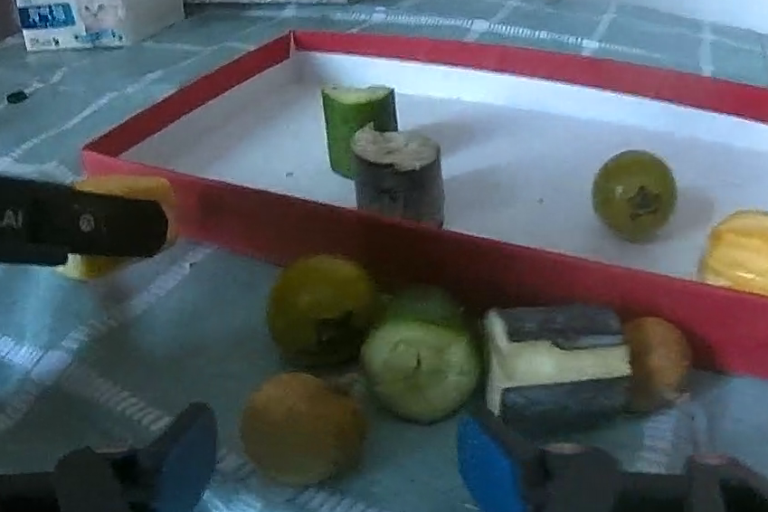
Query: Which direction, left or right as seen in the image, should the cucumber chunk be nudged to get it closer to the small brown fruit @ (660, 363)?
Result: right
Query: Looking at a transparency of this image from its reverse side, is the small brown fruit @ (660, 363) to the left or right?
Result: left
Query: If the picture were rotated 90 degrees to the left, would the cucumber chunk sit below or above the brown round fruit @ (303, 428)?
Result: above
